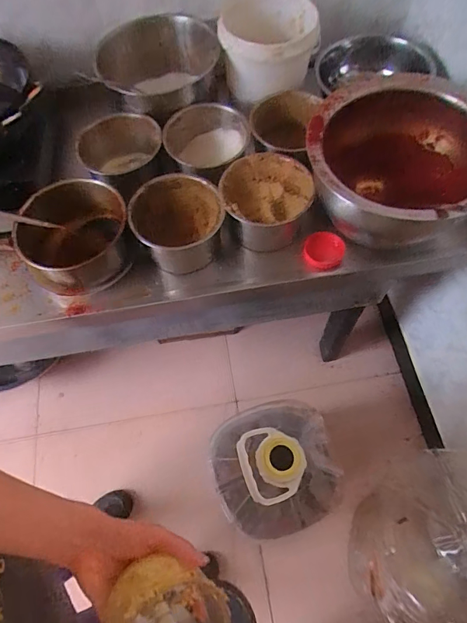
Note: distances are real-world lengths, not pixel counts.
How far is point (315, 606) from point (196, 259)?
2.999ft

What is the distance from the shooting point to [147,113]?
2.349 ft

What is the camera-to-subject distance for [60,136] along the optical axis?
61.6 cm

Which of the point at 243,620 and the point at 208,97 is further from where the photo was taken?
the point at 208,97

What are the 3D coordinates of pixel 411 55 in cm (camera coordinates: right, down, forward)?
(30.1, -43.1, 67.3)

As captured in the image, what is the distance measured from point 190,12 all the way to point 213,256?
1.361 ft

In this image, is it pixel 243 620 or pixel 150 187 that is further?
pixel 150 187

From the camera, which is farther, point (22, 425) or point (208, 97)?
point (22, 425)

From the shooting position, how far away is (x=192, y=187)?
64.7 cm

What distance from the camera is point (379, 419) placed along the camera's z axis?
1098 mm

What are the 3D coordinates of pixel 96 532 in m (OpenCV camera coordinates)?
(-0.131, 0.211, 0.381)

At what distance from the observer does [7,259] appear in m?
0.706

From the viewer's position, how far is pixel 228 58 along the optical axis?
0.622m

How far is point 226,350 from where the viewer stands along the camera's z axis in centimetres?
125.4

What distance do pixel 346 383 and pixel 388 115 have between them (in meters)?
0.749

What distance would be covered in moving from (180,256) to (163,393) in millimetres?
667

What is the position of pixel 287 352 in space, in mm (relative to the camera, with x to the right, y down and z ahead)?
(166, 127, 1229)

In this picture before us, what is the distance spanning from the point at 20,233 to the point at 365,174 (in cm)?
61.5

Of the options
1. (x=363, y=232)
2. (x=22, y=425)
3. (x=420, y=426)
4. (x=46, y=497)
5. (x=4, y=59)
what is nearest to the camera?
(x=46, y=497)

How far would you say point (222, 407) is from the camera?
120.7 centimetres

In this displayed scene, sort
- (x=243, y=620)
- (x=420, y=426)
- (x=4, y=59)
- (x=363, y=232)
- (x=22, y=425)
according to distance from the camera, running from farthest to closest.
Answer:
1. (x=22, y=425)
2. (x=420, y=426)
3. (x=4, y=59)
4. (x=363, y=232)
5. (x=243, y=620)

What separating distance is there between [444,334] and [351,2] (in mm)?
684

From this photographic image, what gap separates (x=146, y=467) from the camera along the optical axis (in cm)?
117.6
